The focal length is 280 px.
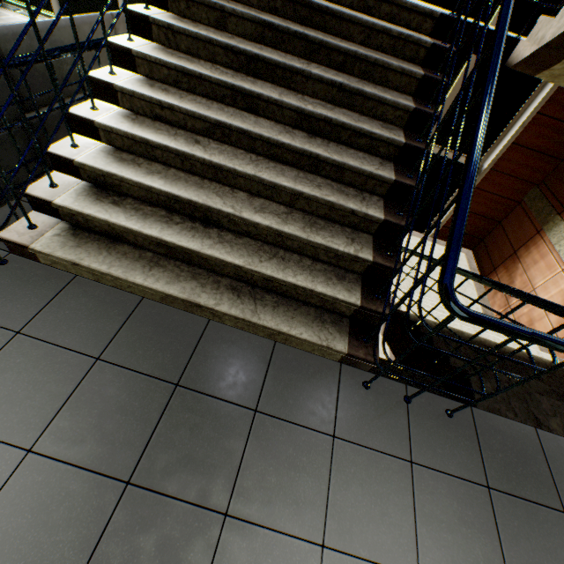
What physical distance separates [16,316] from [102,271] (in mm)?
548

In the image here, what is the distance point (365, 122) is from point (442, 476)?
2.56 metres

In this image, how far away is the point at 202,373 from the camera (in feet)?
5.85

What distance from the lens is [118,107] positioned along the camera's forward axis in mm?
2268

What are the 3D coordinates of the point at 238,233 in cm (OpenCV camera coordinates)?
(-33, -37, 216)

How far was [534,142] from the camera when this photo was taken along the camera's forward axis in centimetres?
495

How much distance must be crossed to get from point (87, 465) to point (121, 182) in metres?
1.79

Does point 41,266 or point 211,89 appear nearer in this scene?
point 41,266

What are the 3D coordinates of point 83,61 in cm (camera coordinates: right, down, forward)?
(-136, -152, 194)

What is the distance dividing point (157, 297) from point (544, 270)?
232 inches

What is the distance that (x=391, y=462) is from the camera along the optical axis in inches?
66.9

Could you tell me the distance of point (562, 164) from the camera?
16.4 feet

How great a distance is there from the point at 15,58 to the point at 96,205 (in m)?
0.98

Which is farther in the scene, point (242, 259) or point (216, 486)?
point (242, 259)

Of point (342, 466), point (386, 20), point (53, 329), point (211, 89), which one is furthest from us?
point (386, 20)

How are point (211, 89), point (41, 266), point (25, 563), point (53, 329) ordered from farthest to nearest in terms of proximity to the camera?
point (211, 89), point (41, 266), point (53, 329), point (25, 563)

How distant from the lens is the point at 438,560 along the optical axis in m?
1.45

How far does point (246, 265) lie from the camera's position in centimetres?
197

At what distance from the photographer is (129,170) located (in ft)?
6.80

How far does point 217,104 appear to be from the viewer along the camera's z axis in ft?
7.58

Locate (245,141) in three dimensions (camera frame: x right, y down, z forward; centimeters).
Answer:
(-29, -111, 223)

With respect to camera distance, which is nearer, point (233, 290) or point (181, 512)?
point (181, 512)

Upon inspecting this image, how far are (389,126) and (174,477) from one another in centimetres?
289
